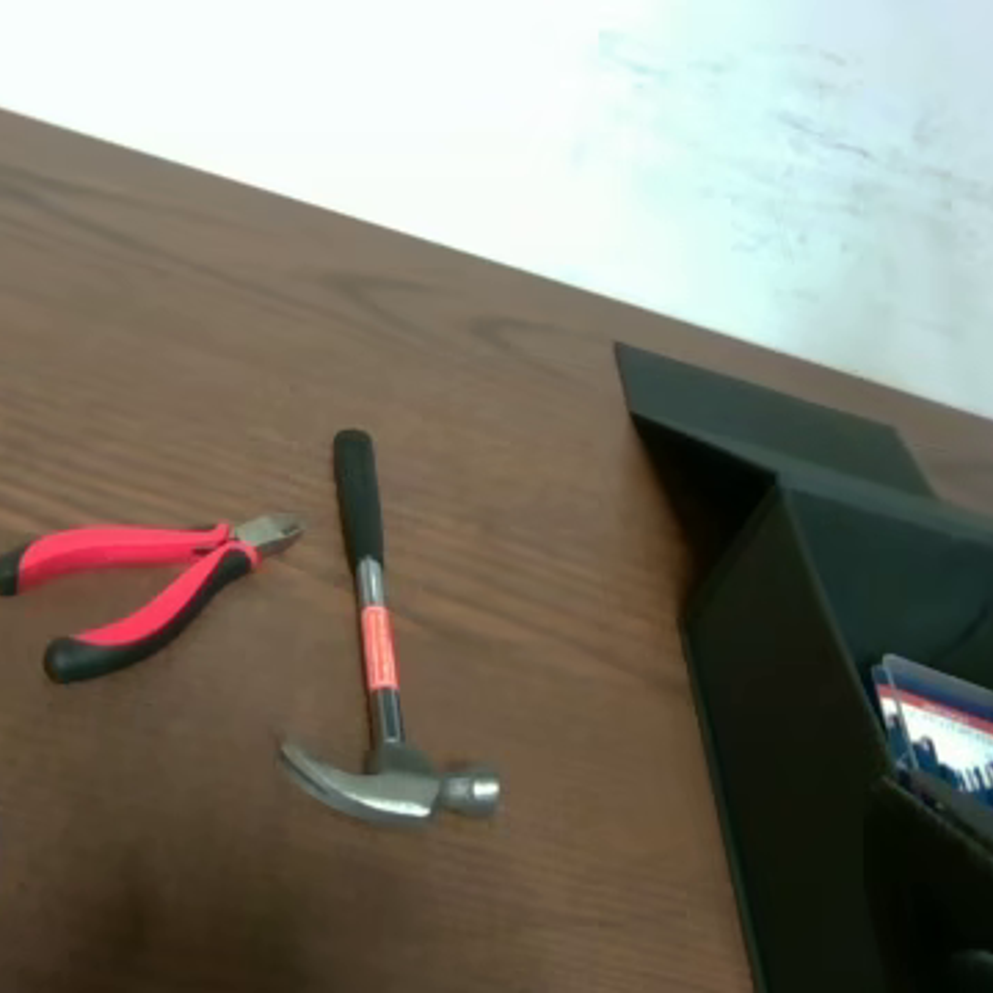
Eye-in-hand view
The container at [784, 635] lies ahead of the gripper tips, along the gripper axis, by 17.7 centimetres.
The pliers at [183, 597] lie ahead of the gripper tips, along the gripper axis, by 17.8 centimetres.
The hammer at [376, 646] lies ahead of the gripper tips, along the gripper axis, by 17.9 centimetres.
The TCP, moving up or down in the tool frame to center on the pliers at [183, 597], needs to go 8.6 centimetres down.
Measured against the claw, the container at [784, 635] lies right.
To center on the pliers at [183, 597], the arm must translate left.
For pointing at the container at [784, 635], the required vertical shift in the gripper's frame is down.
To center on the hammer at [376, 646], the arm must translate left.
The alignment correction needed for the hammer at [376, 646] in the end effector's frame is 1.7 centimetres left and 10.6 centimetres down.
